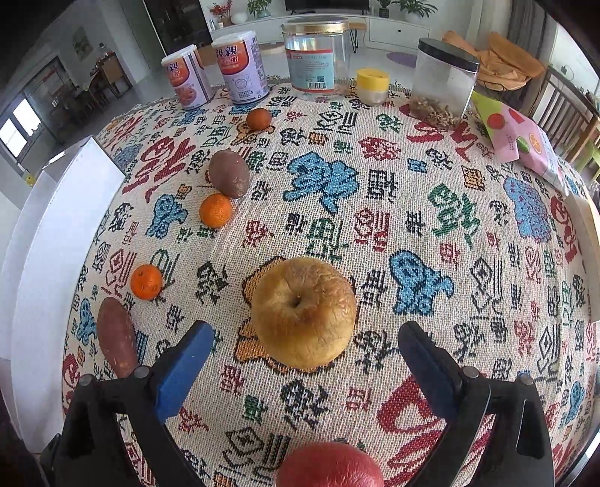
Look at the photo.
With the wrist camera held in place, toward which side should the black-lidded container near [443, 82] be moved to centre it horizontally in the image?
A: right
B: left
B: left
Which direction on screen, down or up, brings the wrinkled yellow apple to the yellow-lidded pot near [372, 85]?
A: up
B: down
A: up
Would getting the black-lidded container near [443, 82] to the wrinkled yellow apple involve moving it closer to the camera or farther from the camera?
A: farther
B: closer
B: closer
Please say whether the wrinkled yellow apple is narrow enough for gripper fingers that open to 100 millimetres.
A: Yes
B: No
A: Yes
Would carrying the wrinkled yellow apple to the yellow-lidded pot near [372, 85] move it farther from the camera or closer to the camera?
A: closer
B: farther
B: farther
